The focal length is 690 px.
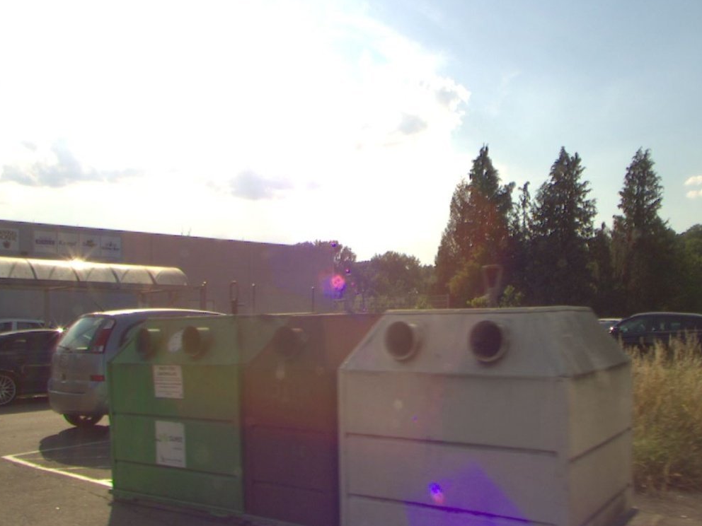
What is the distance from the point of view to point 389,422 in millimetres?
4154

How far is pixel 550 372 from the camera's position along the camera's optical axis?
363cm

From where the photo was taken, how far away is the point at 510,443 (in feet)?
12.0

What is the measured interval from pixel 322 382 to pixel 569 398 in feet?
5.26

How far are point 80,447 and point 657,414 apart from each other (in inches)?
252

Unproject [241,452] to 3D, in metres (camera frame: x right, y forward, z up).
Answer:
(-0.77, 4.83, -1.28)

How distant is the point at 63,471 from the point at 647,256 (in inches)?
1547

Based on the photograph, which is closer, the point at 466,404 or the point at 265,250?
the point at 466,404

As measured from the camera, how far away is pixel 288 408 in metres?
4.59

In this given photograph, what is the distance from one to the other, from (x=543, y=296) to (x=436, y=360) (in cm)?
3484

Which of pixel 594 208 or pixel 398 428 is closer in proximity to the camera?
pixel 398 428

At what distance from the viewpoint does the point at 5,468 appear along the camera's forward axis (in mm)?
7097

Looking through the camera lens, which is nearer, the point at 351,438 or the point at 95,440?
the point at 351,438

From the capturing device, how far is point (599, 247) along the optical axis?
38335 mm

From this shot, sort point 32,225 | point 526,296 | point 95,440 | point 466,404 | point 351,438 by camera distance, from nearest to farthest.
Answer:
point 466,404
point 351,438
point 95,440
point 32,225
point 526,296

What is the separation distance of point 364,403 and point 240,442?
109 cm

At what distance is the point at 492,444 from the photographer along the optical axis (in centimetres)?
377

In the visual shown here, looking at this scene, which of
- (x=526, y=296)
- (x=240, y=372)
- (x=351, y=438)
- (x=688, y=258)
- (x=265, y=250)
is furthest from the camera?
(x=688, y=258)

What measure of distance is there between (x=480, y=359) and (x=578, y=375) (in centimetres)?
54

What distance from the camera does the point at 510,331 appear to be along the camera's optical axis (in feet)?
12.6

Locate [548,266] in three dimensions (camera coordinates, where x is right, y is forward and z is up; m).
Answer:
(11.26, 39.34, -0.24)

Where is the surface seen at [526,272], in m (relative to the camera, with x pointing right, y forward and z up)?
(10.44, 41.07, -0.55)

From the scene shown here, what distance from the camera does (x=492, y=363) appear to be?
3826mm
